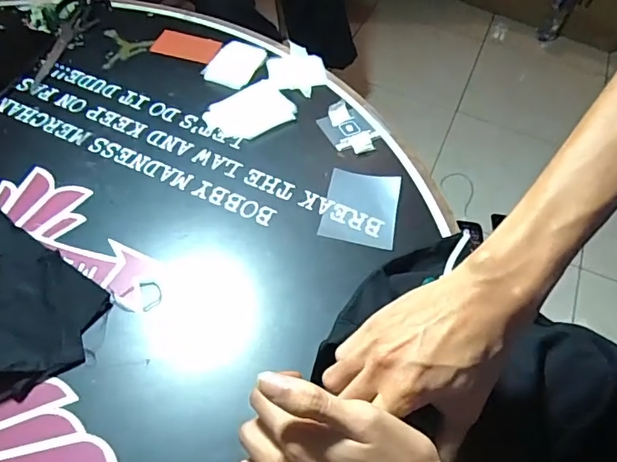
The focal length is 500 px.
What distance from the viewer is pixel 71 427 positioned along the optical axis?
1.308 feet

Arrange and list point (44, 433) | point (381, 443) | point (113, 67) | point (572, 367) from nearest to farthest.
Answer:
point (381, 443) → point (44, 433) → point (572, 367) → point (113, 67)

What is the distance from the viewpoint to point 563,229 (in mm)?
327

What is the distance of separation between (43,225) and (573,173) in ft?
1.56

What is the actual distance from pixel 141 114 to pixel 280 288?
292mm

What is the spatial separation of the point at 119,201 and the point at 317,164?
0.22 meters

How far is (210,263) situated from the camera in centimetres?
49.1

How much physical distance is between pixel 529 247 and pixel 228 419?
26.9cm

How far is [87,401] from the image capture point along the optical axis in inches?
16.24

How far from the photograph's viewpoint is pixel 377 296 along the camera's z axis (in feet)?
1.49

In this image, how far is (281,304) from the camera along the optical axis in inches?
18.68

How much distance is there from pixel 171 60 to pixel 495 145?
3.372 ft

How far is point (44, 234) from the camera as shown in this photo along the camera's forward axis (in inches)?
19.64

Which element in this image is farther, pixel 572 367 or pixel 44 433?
pixel 572 367

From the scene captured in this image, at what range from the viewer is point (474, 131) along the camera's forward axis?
1.45 m

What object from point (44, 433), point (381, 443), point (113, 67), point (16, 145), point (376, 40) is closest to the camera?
point (381, 443)

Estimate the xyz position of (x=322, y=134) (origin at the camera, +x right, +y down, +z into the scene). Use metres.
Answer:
(0.017, -0.116, 0.608)

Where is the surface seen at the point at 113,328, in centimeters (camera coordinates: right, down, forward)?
(-17.4, 8.8, 44.8)

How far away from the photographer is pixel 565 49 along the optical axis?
1685mm

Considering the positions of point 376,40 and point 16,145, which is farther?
point 376,40

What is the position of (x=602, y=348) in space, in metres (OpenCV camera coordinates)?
(0.276, 0.110, 0.480)

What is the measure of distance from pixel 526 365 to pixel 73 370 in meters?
0.39

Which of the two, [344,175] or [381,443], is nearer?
[381,443]
